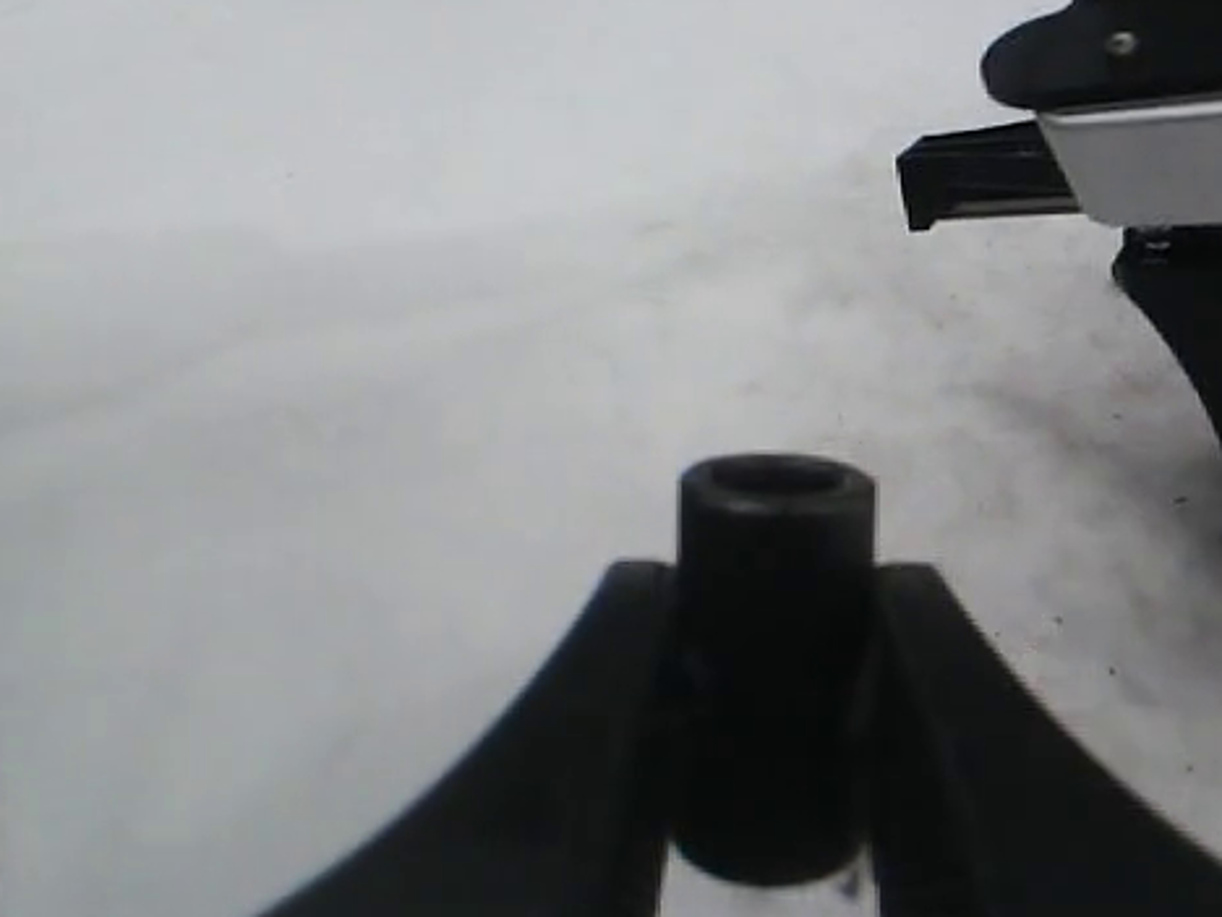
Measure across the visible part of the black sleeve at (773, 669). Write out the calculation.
Physical span ≈ 3.7 cm
Edges: (768, 887), (778, 456)
Apparent span = sqrt((778 - 768)^2 + (887 - 456)^2) = 431 px
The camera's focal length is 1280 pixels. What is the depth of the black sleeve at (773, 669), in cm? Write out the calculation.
Depth = focal length * physical span / apparent span = 1280 * 3.7 / 431 = 11.0 cm
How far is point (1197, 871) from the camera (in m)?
0.071
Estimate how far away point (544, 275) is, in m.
0.399
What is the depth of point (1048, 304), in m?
0.373
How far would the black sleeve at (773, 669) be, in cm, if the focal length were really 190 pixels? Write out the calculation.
Depth = focal length * physical span / apparent span = 190 * 3.7 / 431 = 1.6 cm
